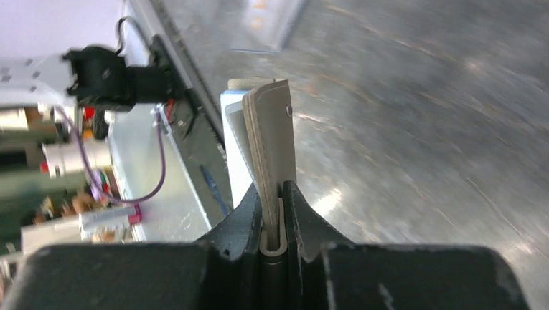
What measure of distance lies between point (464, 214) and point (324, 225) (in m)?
0.153

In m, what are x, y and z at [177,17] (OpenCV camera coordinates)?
(-0.153, -0.218, 0.488)

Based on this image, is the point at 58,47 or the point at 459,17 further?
the point at 58,47

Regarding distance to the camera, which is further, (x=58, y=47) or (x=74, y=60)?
(x=58, y=47)

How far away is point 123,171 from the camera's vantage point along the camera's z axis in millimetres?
860

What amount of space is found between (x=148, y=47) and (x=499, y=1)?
0.564 metres

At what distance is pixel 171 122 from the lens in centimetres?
53.5

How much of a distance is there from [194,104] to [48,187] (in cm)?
500.2

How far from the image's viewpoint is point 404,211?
0.754ft

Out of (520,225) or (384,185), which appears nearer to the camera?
(520,225)

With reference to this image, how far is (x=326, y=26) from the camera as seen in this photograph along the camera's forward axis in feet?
0.860

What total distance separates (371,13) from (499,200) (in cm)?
15.4

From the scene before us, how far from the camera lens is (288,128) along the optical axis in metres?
0.134

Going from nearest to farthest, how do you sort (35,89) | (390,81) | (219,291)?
(219,291) < (390,81) < (35,89)

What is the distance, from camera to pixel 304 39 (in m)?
0.285

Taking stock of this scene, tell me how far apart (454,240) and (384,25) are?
158 mm

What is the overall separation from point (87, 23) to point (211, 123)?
0.482 meters

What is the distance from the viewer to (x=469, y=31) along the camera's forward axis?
18.1cm

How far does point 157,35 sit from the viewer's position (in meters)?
0.547

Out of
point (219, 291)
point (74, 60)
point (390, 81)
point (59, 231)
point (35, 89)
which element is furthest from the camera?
point (59, 231)

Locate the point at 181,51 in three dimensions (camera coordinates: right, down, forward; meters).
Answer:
(-0.148, -0.164, 0.490)

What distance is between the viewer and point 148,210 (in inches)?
28.35

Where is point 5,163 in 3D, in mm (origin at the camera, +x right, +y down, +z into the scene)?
(-3852, 123, 4447)
